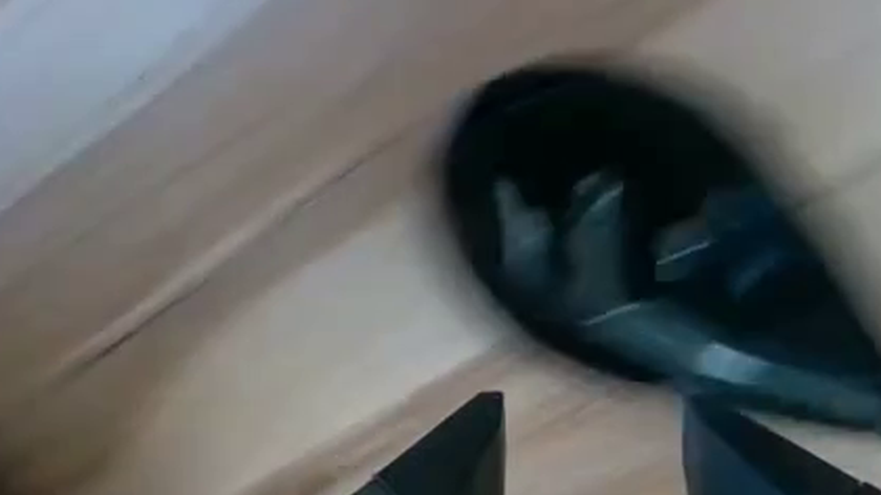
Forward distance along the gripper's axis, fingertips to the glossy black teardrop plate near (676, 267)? ~17 millimetres.
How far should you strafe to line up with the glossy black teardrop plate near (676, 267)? 13 millimetres to the right.
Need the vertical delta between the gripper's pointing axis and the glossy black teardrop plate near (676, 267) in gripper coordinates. 22 millimetres up.
